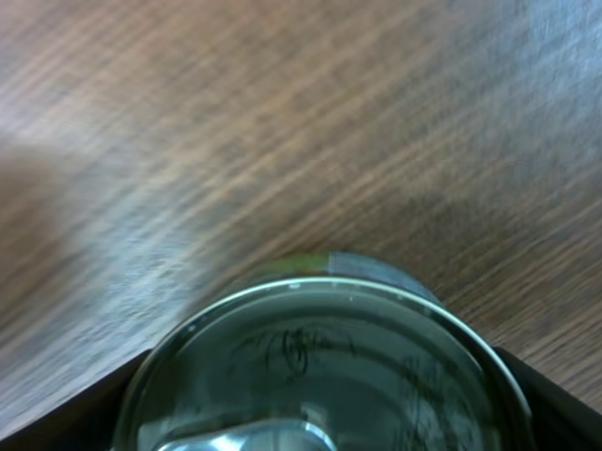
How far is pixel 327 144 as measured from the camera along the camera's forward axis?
0.10 metres

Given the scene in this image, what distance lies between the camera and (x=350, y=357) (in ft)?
0.23

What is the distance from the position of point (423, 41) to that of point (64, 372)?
0.13 m

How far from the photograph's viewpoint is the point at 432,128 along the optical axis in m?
0.10

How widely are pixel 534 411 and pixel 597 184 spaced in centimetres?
6.6

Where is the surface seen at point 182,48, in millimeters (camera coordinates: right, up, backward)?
(-28, 43, -99)

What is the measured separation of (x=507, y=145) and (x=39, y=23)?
118 mm

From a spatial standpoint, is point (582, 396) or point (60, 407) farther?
point (582, 396)

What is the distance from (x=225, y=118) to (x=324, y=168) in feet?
0.09

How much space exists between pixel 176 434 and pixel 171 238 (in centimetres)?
4.9

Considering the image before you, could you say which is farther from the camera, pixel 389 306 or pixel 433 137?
pixel 433 137

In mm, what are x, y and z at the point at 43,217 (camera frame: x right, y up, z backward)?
(-65, 2, -106)

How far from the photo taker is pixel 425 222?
10.4 cm

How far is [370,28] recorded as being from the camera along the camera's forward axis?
97mm

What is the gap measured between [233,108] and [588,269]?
4.08 inches

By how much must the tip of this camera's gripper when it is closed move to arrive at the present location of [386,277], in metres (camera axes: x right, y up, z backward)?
(0.016, 0.021, -0.005)

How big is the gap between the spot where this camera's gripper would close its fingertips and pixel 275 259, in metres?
0.03

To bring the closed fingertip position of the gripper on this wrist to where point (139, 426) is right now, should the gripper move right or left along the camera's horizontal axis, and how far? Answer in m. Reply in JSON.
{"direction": "left", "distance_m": 0.034}

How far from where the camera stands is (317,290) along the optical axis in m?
0.07

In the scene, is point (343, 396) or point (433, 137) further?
point (433, 137)

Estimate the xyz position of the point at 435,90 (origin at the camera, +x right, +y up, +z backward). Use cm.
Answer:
(3.4, 3.4, -9.9)

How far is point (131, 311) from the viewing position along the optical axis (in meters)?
0.11

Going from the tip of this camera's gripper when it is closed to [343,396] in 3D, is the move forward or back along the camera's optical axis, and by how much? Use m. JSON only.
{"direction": "back", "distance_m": 0.024}

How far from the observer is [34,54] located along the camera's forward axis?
0.328ft

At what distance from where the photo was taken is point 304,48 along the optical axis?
9.8 cm
